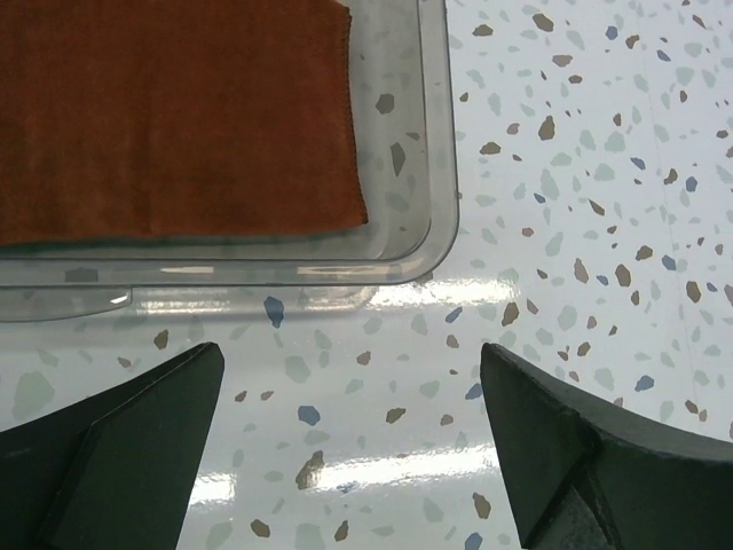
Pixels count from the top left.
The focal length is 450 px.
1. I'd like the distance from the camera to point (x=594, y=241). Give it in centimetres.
36.9 centimetres, roughly.
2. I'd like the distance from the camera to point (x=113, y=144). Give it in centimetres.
26.8 centimetres, roughly.
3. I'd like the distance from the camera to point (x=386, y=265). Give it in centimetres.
23.5 centimetres, roughly.
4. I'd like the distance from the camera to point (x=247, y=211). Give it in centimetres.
28.5 centimetres, roughly.
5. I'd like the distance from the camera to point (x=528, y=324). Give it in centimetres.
34.4 centimetres, roughly.
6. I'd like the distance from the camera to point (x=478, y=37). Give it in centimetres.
37.7 centimetres, roughly.
